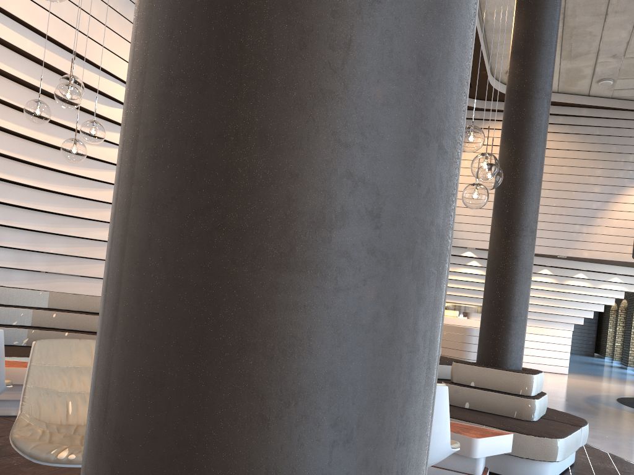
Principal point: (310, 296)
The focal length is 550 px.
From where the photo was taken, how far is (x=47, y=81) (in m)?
4.36

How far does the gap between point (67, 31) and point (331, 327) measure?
4832 mm

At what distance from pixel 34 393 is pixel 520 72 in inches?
171

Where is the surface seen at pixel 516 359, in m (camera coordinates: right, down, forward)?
(1.71, 0.52, 4.52)

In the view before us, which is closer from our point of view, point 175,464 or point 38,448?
point 175,464

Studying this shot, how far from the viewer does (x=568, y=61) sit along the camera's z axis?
10.3 m

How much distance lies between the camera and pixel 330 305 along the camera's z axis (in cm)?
45

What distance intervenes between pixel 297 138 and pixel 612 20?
10.6 metres

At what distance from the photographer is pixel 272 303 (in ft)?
1.45

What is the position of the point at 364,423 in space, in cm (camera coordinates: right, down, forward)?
(5, 11, 47)

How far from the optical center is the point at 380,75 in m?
0.46

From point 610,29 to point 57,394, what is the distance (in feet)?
33.5

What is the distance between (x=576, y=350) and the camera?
27.1m

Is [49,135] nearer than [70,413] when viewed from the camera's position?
No

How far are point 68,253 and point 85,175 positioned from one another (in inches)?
29.7

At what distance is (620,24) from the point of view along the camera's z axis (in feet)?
29.2

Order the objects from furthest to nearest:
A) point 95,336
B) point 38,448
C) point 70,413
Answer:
point 95,336 → point 70,413 → point 38,448

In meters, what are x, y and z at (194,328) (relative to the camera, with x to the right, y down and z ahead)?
(-0.10, 0.03, 0.45)

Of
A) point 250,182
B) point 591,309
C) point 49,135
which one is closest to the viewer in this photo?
point 250,182

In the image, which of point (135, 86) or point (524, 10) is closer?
point (135, 86)

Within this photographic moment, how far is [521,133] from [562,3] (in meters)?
5.54

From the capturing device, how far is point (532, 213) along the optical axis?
14.9ft

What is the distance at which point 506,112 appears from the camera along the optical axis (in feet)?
15.3
